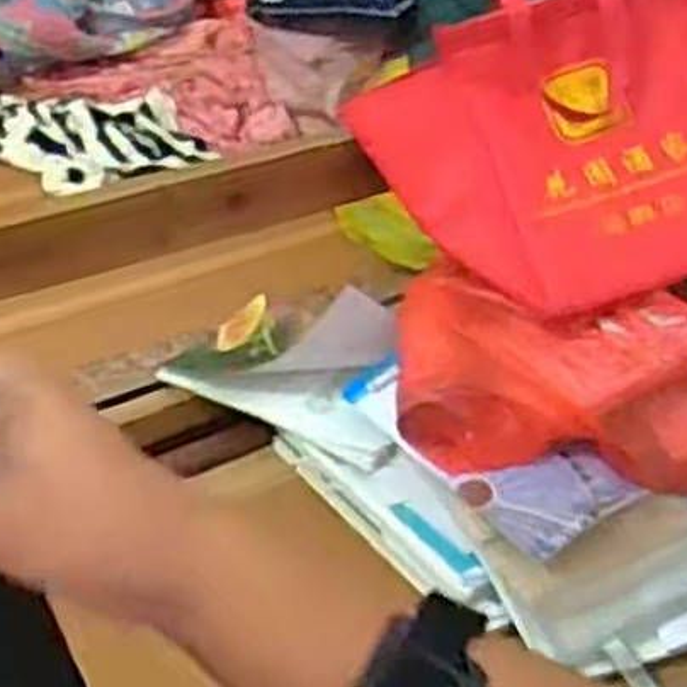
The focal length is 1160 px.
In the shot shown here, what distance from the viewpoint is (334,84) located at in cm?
140.1

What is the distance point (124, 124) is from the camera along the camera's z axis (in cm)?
146.8

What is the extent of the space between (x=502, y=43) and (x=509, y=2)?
0.038 meters

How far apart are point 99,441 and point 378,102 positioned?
0.734 metres

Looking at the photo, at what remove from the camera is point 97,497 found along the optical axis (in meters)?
0.382

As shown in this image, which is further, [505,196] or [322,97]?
[322,97]

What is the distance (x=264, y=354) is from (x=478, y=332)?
0.258 metres

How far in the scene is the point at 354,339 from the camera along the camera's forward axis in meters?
1.111

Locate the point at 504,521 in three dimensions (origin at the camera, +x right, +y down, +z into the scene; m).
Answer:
(0.131, 0.144, 0.955)

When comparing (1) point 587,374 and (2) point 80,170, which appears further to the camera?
(2) point 80,170

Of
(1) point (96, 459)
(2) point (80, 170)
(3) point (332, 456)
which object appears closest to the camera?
(1) point (96, 459)

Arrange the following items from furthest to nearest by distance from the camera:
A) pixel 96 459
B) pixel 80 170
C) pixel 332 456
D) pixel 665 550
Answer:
pixel 80 170
pixel 332 456
pixel 665 550
pixel 96 459

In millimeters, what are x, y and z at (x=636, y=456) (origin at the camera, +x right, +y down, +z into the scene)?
(244, 94, 975)

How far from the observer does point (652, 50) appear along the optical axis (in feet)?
3.519

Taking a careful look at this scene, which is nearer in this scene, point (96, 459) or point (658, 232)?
point (96, 459)

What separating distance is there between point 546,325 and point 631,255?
0.097 metres

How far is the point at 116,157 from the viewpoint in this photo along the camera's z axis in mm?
1401

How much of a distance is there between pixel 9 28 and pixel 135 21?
0.169 m

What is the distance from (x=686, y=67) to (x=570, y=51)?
0.106m

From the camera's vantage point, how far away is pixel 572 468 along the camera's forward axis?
3.266ft

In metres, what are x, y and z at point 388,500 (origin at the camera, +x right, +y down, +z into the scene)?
(0.039, 0.137, 1.022)

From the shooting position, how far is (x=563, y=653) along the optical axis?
924 mm

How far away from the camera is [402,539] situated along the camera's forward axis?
100.6 cm
